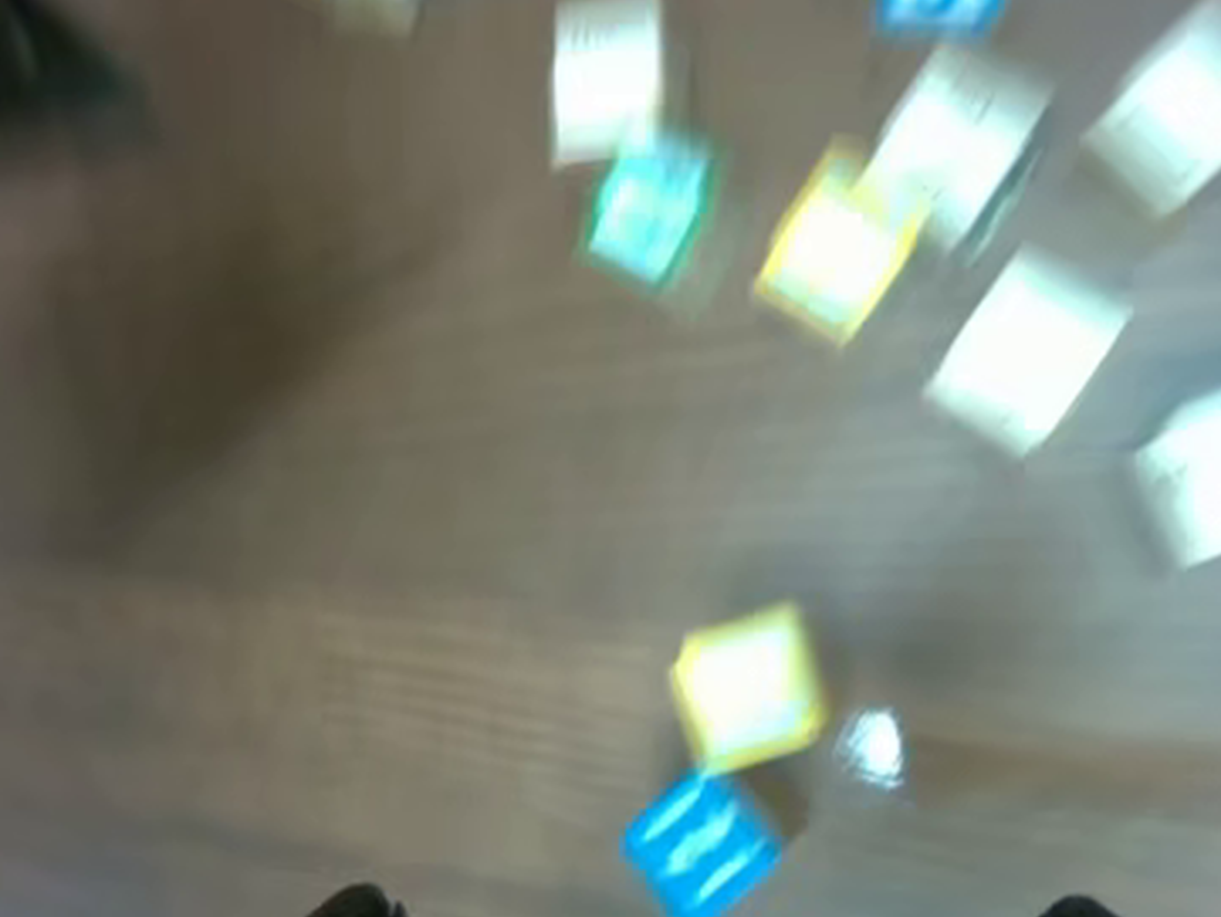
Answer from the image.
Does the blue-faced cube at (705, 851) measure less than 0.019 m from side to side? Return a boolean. False
